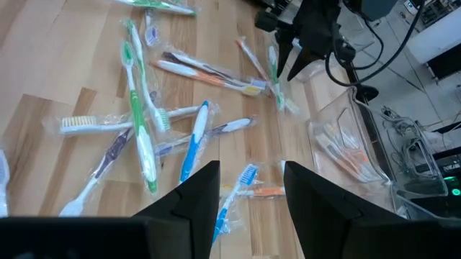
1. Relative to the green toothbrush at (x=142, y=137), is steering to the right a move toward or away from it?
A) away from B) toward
A
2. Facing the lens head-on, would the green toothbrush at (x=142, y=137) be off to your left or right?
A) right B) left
A
